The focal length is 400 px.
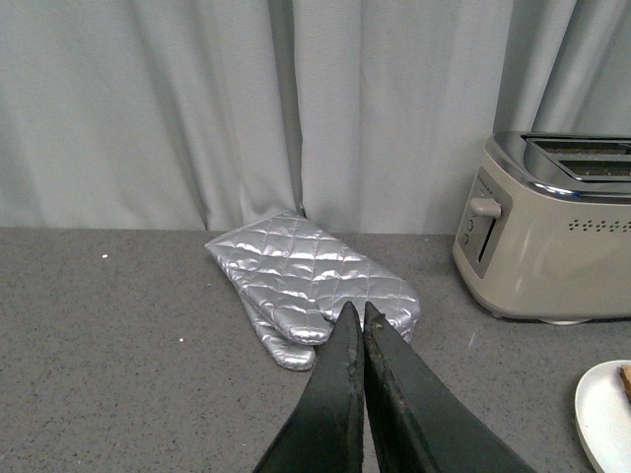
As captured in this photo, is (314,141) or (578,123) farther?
(578,123)

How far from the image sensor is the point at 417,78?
498 mm

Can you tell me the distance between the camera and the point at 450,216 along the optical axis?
60.6 cm

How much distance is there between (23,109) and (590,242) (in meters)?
0.687

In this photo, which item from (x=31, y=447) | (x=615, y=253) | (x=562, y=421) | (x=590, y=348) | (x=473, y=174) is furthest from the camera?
(x=473, y=174)

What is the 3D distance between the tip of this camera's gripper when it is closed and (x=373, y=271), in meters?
0.385

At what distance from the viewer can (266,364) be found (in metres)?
0.416

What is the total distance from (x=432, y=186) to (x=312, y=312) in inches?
11.00

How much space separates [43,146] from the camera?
0.535 metres

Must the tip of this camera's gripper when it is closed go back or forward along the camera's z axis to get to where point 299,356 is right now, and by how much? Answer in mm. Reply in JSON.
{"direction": "forward", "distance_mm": 303}

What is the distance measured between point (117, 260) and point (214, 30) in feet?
1.085

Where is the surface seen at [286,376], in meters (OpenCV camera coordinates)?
(-0.030, 0.139, 0.404)

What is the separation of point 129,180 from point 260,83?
246 millimetres

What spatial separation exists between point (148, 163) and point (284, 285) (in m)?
0.268

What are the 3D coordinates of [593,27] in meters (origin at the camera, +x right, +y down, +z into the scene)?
(0.336, -0.260, 0.472)

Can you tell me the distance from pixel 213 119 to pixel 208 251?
18.1cm

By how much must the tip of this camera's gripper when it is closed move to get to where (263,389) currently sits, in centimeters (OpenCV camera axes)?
(-6.1, 12.8, 28.8)

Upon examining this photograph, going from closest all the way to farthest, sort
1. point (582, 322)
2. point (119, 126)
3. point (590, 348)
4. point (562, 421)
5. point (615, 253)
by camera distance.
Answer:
point (562, 421) → point (615, 253) → point (590, 348) → point (582, 322) → point (119, 126)

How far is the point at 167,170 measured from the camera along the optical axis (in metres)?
0.557

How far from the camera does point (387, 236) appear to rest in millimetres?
626

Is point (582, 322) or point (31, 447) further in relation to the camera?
point (582, 322)

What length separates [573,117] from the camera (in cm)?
55.5

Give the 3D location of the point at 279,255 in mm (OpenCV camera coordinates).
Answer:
(-47, 18, 523)

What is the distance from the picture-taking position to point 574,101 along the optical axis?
528mm

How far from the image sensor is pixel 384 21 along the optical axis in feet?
1.518

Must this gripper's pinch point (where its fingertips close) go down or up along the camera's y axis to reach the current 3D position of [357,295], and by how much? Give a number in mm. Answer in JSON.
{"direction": "down", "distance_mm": 42}

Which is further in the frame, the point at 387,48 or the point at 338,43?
the point at 387,48
